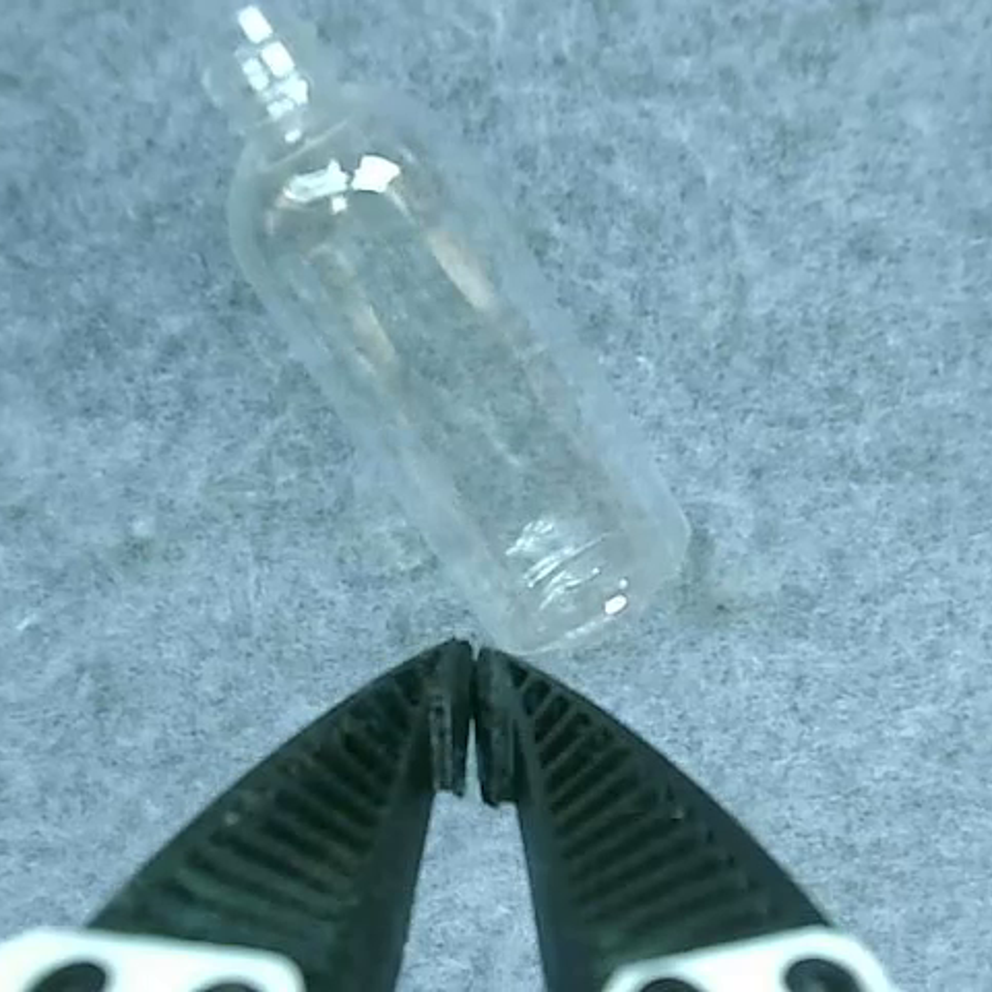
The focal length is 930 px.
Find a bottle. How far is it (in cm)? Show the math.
Position in the image: (375, 242)
Edge pixels: (322, 388), (526, 250)
Span in the image = √((526 - 322)² + (388 - 250)²) = 246 px
Physical span ≈ 4.8 cm
Distance = focal length · physical span / span in the image = 930 · 4.8 / 246 = 18.1 cm
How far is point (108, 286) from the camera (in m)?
0.177
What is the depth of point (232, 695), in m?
0.203
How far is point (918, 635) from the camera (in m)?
0.197
